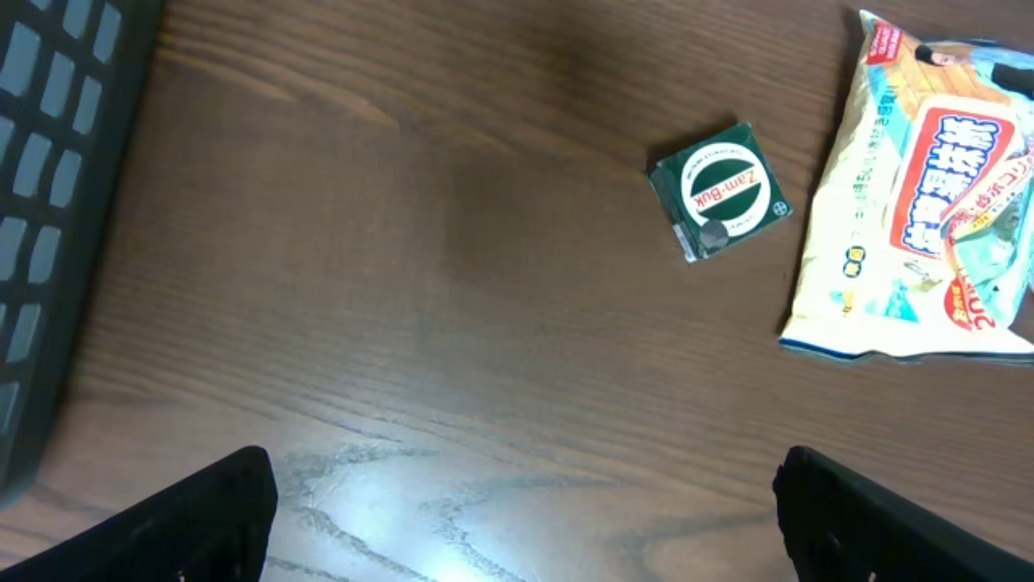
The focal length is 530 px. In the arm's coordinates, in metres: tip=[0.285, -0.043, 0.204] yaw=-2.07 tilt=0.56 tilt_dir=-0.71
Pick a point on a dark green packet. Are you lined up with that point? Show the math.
Dark green packet: pixel (719, 194)
Going straight down, the gripper lands at: (471, 383)
Gap right in the picture ≈ 0.140 m
Gap up in the picture ≈ 0.109 m
Picture right, in the arm's axes = (cos(yaw), sin(yaw)) = (cos(-2.07), sin(-2.07)) = (-0.479, -0.878)
Picture up, in the arm's axes = (-sin(yaw), cos(yaw)) = (0.878, -0.479)
Move = gap right * picture right + gap up * picture up = 0.140 * (-0.479, -0.878) + 0.109 * (0.878, -0.479) = (0.029, -0.175) m
New position = tip + move = (0.285, -0.043) + (0.029, -0.175) = (0.314, -0.218) m
Length of the move = sqrt(0.029^2 + (-0.175)^2) = 0.177 m
Lined up (within 0.02 m)? 0.177 >= 0.02, so no
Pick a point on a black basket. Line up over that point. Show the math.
Black basket: pixel (76, 42)
Going straight down, the gripper lands at: (471, 383)
Gap right in the picture ≈ -0.178 m
Gap up in the picture ≈ 0.153 m
Picture right, in the arm's axes = (cos(yaw), sin(yaw)) = (cos(-2.07), sin(-2.07)) = (-0.479, -0.878)
Picture up, in the arm's axes = (-sin(yaw), cos(yaw)) = (0.878, -0.479)
Move = gap right * picture right + gap up * picture up = -0.178 * (-0.479, -0.878) + 0.153 * (0.878, -0.479) = (0.220, 0.083) m
New position = tip + move = (0.285, -0.043) + (0.220, 0.083) = (0.505, 0.040) m
Length of the move = sqrt(0.220^2 + 0.083^2) = 0.235 m
Lined up before moving (within 0.02 m)? 0.235 >= 0.02, so no
